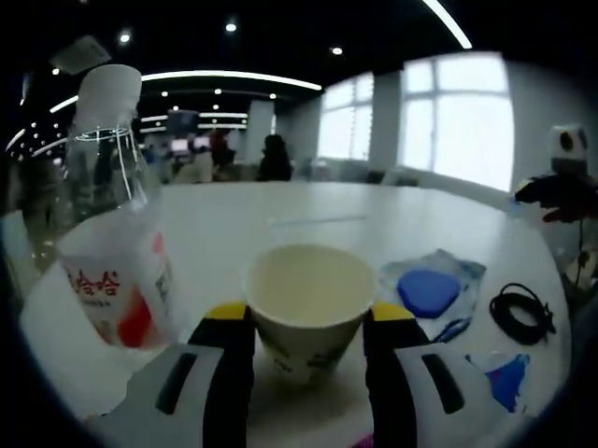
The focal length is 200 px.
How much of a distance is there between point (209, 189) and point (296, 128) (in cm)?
549.4

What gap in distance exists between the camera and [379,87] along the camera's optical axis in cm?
267.5

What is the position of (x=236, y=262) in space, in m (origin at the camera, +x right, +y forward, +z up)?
(-0.093, 0.247, -0.058)

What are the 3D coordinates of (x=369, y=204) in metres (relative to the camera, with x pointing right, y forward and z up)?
(0.217, 0.664, 0.050)

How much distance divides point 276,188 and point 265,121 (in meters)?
5.245

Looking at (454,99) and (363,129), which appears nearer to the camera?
(454,99)

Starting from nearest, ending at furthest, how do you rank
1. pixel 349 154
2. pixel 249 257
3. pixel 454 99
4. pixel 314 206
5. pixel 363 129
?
pixel 249 257, pixel 314 206, pixel 454 99, pixel 363 129, pixel 349 154

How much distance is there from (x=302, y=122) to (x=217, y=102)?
2638 millimetres

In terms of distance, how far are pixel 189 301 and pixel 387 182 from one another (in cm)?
145.9

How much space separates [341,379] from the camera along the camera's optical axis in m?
0.104

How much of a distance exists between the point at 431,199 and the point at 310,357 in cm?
120.5

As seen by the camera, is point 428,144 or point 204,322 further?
point 428,144

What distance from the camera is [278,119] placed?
5.374 m

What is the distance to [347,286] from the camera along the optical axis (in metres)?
0.097

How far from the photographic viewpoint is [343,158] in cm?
382.0

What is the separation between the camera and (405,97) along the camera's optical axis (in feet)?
7.598

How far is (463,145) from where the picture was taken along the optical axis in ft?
5.617

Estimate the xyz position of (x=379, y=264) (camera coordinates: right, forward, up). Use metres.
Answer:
(0.106, 0.271, -0.066)

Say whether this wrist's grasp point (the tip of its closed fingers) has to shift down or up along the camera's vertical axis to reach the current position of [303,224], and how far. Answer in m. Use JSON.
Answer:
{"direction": "up", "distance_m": 0.039}

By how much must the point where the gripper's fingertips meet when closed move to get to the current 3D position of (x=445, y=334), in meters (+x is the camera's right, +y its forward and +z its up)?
(0.130, 0.002, -0.056)

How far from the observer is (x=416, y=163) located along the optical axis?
2408 millimetres

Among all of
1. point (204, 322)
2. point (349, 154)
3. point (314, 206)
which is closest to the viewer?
point (204, 322)

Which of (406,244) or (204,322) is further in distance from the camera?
(406,244)

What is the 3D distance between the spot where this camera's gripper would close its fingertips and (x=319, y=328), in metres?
0.054

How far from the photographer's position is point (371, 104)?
2.944 meters

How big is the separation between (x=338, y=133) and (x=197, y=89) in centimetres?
366.9

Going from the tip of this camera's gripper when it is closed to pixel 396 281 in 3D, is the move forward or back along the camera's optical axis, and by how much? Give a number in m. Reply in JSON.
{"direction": "forward", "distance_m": 0.084}
